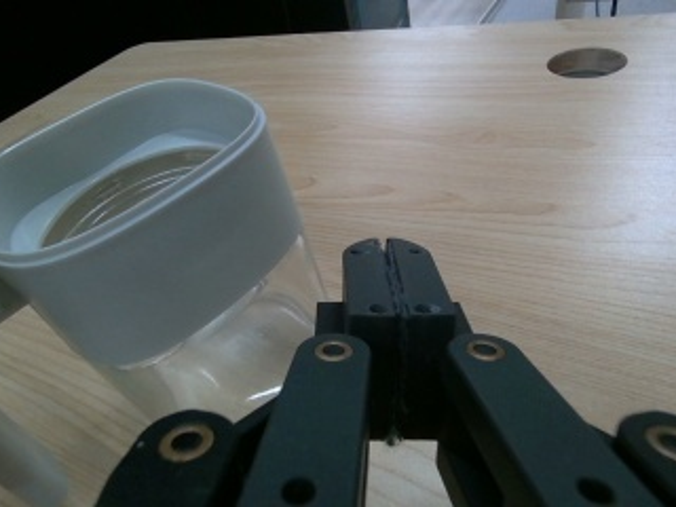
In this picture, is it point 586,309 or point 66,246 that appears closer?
point 66,246

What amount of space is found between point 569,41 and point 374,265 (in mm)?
337

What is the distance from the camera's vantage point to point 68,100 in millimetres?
495

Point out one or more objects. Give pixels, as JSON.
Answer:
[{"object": "clear glossy glass jug", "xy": [216, 358]}]

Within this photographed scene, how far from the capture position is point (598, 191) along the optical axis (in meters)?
0.22

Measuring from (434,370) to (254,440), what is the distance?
0.108 ft

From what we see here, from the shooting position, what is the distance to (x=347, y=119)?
0.33 metres

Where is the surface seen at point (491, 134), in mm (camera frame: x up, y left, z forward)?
(72, -92, 275)

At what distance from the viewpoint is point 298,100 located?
0.37 metres

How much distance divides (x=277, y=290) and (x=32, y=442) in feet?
0.35

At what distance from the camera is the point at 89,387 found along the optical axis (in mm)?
199

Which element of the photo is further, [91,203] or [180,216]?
[91,203]

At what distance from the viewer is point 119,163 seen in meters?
0.15

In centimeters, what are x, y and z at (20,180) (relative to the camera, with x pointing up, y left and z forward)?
(2.1, 9.1, 13.2)

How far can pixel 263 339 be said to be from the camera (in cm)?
19.7

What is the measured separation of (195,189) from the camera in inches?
3.91

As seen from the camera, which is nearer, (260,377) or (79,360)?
(260,377)

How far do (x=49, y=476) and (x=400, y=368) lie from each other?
0.402 ft
